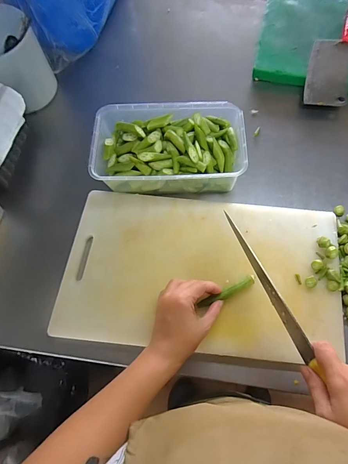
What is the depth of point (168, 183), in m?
0.50
